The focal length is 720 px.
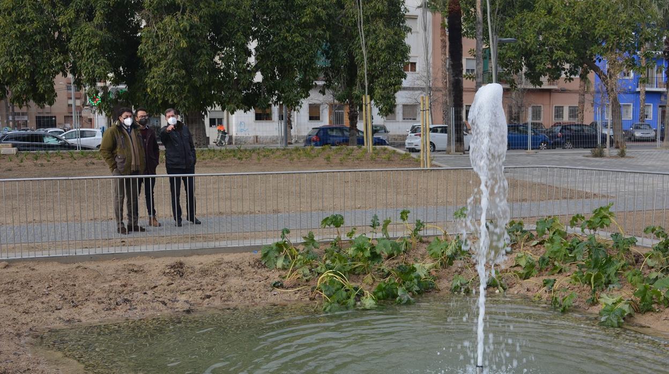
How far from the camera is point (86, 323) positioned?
692 centimetres

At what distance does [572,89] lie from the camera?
5966 centimetres

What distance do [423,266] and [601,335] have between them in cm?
241

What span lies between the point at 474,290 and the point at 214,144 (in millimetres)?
43445

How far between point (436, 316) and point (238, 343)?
207cm

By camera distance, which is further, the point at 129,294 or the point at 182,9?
the point at 182,9

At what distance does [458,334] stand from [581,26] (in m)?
29.5

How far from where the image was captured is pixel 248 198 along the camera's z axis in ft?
33.7

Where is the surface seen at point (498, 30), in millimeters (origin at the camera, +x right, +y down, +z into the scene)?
(8087, -7742, 35562)

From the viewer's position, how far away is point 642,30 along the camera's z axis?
3316cm

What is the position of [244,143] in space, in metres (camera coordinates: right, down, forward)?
(-5.99, -2.88, 48.06)

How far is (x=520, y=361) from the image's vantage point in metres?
5.87

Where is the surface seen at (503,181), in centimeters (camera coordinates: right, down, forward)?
(214, -6, 916)

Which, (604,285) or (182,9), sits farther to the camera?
(182,9)

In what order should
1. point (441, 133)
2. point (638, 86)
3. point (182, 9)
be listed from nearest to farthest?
point (182, 9), point (441, 133), point (638, 86)

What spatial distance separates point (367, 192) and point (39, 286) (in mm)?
4634

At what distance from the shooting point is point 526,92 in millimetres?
56375

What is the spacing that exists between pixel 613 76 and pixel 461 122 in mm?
7051

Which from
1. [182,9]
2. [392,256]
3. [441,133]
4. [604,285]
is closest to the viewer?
[604,285]

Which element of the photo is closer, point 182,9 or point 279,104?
point 182,9

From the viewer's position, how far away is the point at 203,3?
84.2ft

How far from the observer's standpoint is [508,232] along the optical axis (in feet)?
31.2

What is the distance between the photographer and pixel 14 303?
732 cm
